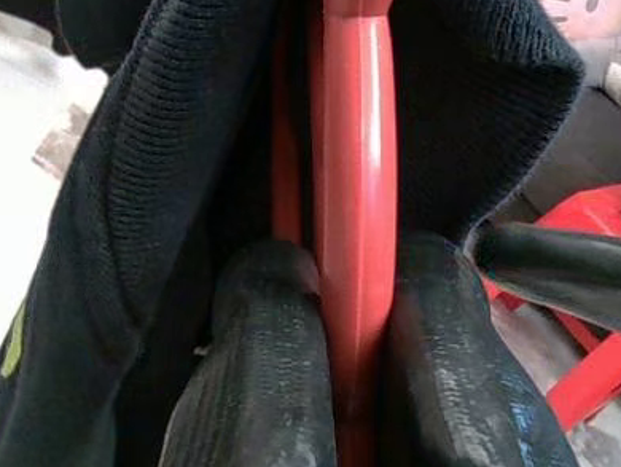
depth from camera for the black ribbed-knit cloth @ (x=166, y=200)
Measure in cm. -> 9.0 cm
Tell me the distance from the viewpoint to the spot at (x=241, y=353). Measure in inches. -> 2.6 in
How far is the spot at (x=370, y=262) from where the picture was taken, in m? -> 0.074 m
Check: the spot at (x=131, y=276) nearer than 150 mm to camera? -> Yep
